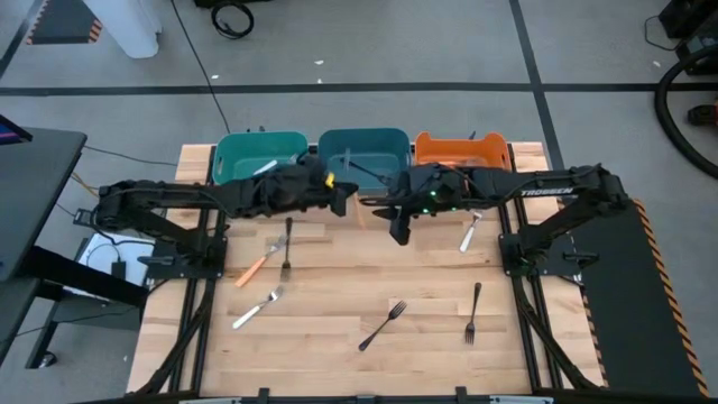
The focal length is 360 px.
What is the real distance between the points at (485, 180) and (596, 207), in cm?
21.9
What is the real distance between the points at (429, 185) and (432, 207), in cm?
9.2
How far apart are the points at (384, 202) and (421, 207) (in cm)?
11.5
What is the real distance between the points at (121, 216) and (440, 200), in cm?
59.1
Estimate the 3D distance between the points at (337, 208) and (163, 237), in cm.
41.6
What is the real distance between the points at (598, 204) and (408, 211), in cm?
35.2
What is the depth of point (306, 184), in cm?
75.2
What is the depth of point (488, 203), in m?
0.657
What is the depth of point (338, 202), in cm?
72.1
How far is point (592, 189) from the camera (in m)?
0.632
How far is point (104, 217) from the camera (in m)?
0.669
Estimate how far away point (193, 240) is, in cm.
89.2
